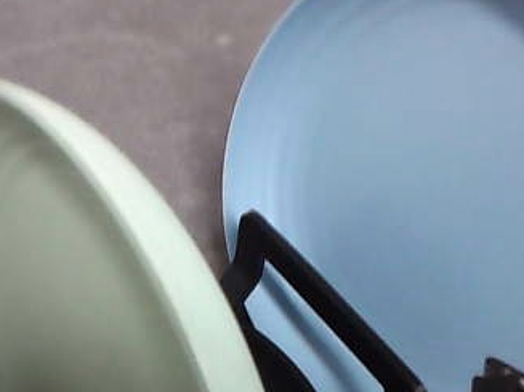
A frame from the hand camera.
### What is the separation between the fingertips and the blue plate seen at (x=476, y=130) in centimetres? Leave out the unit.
18.6

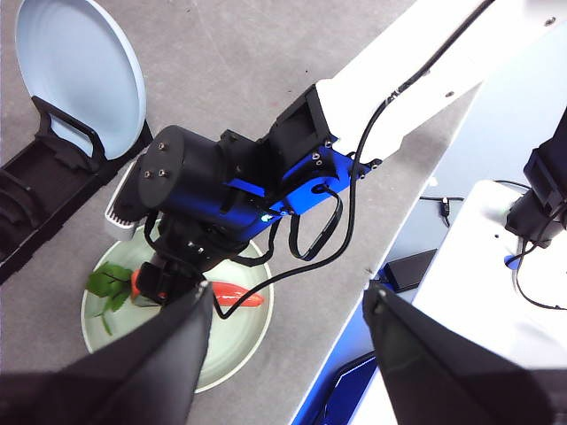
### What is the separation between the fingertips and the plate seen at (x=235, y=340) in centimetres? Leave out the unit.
32.8

